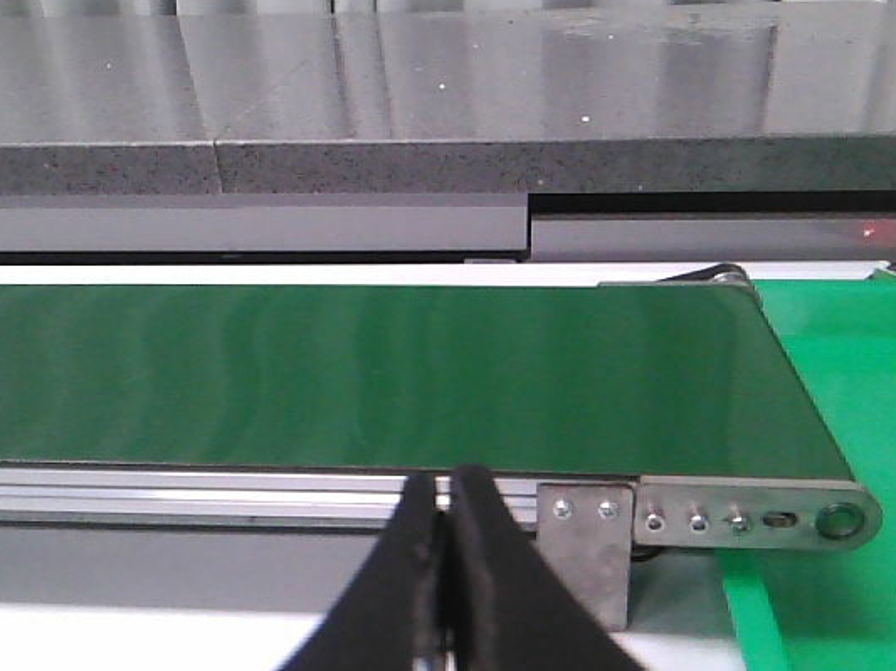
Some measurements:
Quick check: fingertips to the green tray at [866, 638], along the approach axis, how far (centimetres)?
Along where the gripper points, the separation between its tips and the green tray at [866, 638] is 15.2 cm.
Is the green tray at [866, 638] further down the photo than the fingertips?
Yes.
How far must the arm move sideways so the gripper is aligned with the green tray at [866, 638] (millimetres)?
The lateral shift required before the jaws line up with the green tray at [866, 638] is 155 mm right.
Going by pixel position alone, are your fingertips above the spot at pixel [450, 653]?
Yes.
